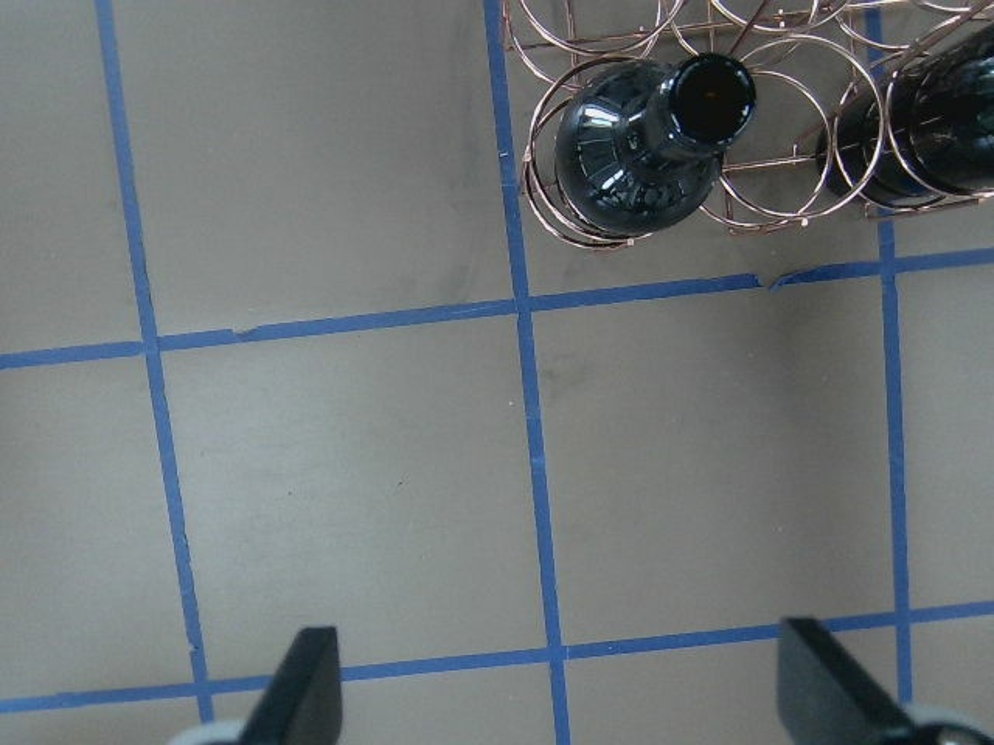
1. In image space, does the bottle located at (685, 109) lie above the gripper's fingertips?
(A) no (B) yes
B
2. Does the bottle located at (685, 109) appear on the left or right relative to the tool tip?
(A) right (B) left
A
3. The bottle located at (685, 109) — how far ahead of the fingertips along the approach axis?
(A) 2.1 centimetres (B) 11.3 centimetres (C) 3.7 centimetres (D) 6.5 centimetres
D
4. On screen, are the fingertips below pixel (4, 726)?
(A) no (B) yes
A
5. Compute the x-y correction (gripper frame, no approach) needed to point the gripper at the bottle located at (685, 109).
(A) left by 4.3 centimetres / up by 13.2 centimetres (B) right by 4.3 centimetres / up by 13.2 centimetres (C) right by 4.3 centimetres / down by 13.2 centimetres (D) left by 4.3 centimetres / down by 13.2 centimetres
B
